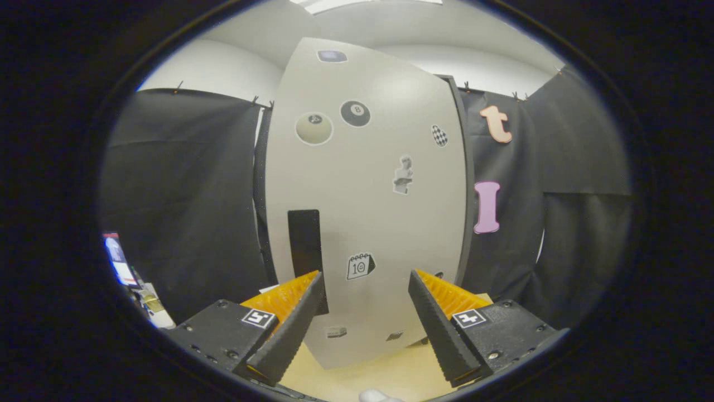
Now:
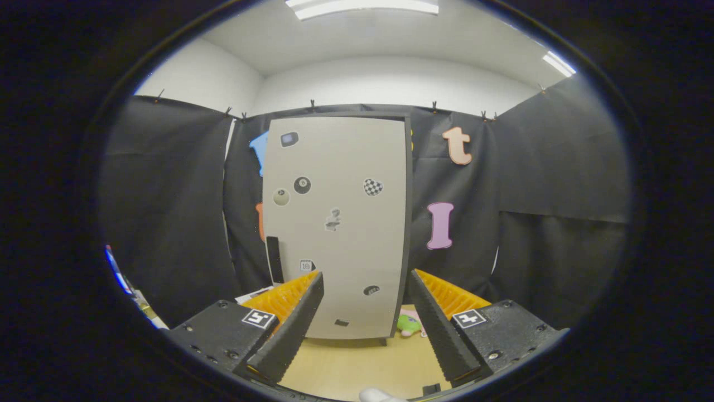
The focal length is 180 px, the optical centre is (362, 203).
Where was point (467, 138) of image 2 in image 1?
[505, 117]
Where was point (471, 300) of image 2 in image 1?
on the gripper
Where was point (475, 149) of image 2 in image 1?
[514, 128]
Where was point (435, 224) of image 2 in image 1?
[482, 205]
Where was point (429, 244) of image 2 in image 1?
[476, 228]
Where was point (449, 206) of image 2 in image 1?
[496, 186]
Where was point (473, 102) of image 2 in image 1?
[502, 84]
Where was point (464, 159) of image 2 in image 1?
[505, 137]
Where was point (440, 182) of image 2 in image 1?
[484, 161]
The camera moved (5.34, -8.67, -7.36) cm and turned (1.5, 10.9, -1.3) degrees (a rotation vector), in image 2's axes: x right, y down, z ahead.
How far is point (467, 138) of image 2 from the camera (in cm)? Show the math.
In image 1: (505, 117)
Lens distortion: too large to triangulate
Estimated depth ≈ 91.2 cm
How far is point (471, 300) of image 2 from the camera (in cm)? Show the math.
In image 1: it moves with the camera, so can't triangulate
Estimated depth ≈ 8.4 cm
